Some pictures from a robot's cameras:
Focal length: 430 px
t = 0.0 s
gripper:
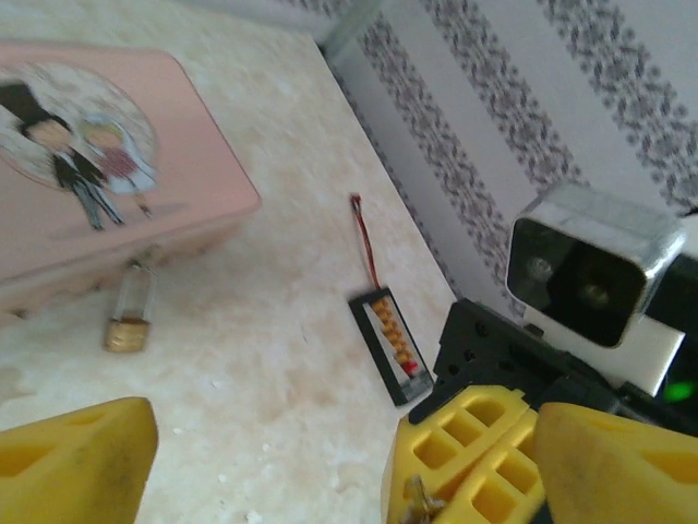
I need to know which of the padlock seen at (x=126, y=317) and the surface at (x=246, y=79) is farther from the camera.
surface at (x=246, y=79)
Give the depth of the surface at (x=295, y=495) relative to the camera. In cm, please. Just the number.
38.6
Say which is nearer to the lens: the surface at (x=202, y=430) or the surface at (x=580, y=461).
surface at (x=580, y=461)
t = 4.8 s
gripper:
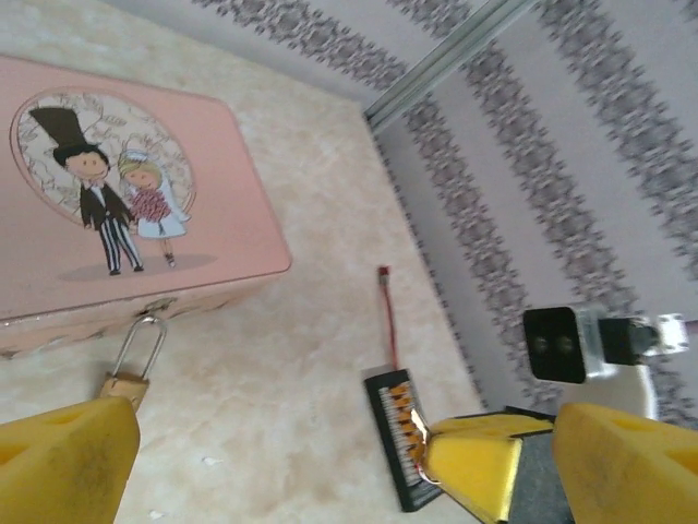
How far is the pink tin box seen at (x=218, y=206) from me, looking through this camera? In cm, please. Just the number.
34.0
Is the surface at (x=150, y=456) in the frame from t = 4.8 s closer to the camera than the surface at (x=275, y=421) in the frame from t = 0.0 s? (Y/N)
Y
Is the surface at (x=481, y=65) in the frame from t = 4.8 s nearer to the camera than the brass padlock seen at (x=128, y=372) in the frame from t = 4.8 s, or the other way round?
brass padlock seen at (x=128, y=372) in the frame from t = 4.8 s
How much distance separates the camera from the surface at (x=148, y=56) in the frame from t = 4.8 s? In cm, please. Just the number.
47.5
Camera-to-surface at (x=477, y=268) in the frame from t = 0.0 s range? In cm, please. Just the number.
74.8
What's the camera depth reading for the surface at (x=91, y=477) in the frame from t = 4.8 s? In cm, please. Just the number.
7.9
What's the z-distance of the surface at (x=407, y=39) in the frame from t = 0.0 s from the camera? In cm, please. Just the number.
74.5
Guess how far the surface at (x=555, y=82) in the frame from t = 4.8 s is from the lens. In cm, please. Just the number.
64.0
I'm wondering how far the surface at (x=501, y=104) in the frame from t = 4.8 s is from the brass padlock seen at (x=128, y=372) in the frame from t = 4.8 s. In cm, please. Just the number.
66.0
